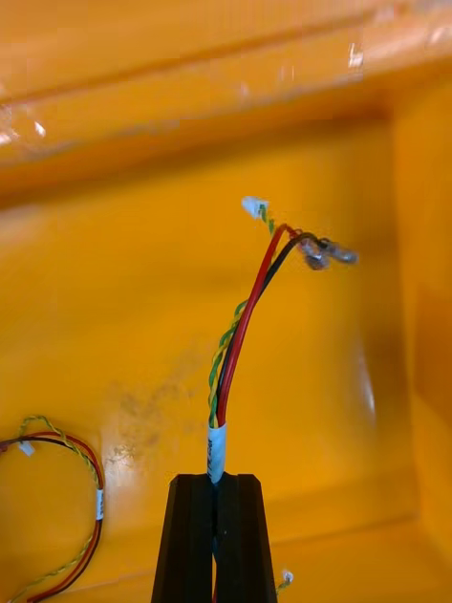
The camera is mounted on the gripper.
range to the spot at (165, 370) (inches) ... 8.6
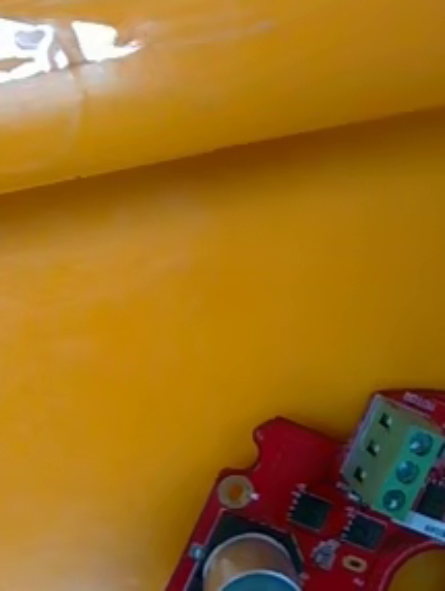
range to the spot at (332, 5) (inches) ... 2.5
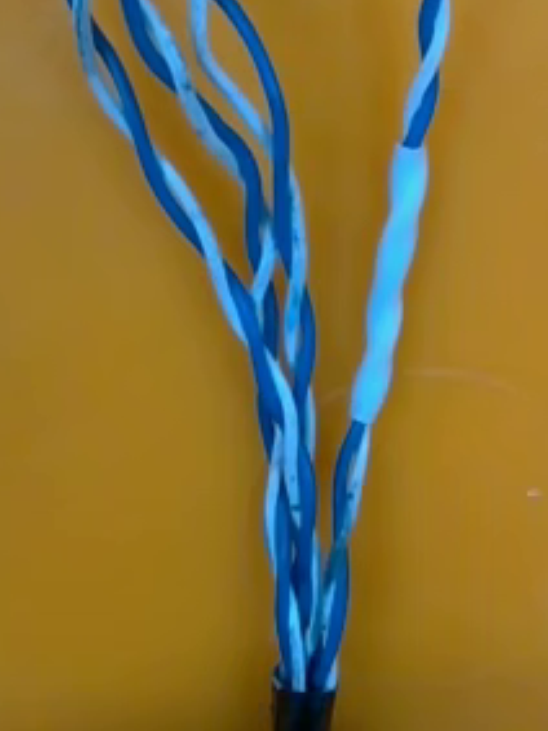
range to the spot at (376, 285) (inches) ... 3.2
